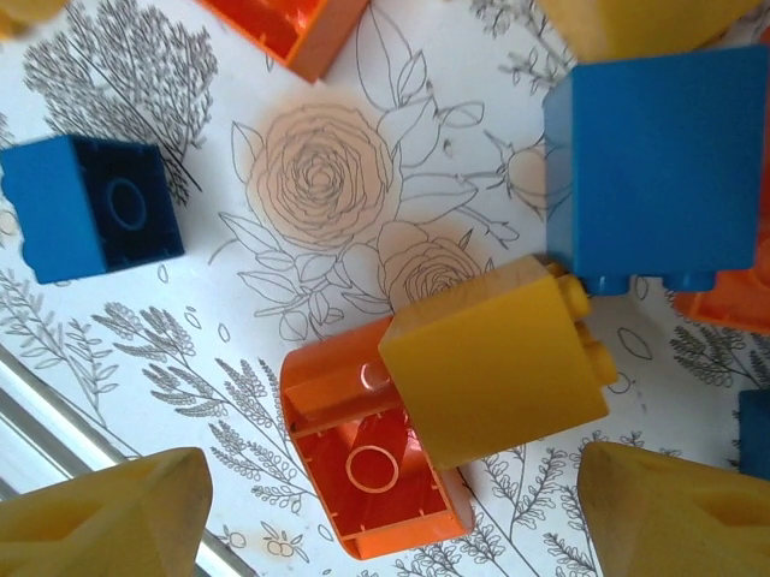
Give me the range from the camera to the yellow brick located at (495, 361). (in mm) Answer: 96 millimeters.
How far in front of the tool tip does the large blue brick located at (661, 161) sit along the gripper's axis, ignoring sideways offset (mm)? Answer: 18 millimeters.
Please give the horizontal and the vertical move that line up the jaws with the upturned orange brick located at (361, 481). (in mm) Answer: Left by 8 millimeters; down by 22 millimeters.
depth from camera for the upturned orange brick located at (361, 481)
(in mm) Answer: 118 millimeters.
